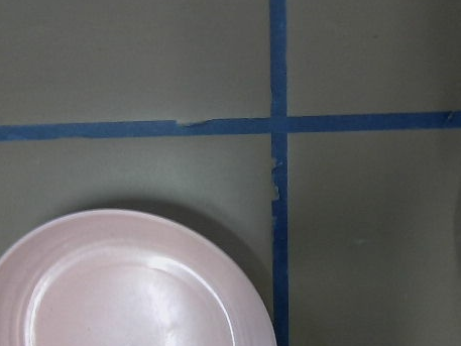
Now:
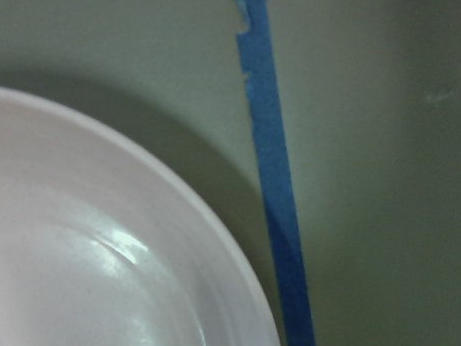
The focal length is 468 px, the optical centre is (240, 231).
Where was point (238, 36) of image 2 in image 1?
[272, 201]
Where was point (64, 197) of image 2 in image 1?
[175, 262]
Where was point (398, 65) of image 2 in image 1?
[343, 224]
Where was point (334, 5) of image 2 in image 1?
[317, 195]
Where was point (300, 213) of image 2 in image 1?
[290, 285]
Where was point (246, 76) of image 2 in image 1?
[273, 218]
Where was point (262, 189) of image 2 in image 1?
[274, 271]
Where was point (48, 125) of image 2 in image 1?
[179, 229]
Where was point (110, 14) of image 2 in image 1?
[215, 182]
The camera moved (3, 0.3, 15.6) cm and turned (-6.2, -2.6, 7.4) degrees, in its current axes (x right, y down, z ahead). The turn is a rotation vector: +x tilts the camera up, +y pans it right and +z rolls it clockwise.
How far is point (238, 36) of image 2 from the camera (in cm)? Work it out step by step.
Match in image 1: (272, 201)
Lens distortion: small
Without the rotation = (272, 201) rotated by (6.2, 2.6, -7.4) degrees = (286, 144)
Shift in y = 144 − 36 = 108 px
Pixels from centre = 144 − 231 = -87 px
Depth = (focal length × move down − pixels from centre × move ahead) / shift = (468 × 0.3 − (-87) × 15.6) / 108 = (140.4 − (-1357.2)) / 108 = 1497.6 / 108 = 13.9 cm
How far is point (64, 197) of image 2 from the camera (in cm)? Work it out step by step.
Match in image 1: (175, 262)
Lens distortion: small
Without the rotation = (175, 262) rotated by (6.2, 2.6, -7.4) degrees = (198, 218)
Shift in x = 198 − 64 = 134 px
Pixels from centre = 198 − 240 = -42 px
Depth = (focal length × move right − pixels from centre × move ahead) / shift = (468 × 3 − (-42) × 15.6) / 134 = (1404 − (-655.2)) / 134 = 2059.2 / 134 = 15.4 cm
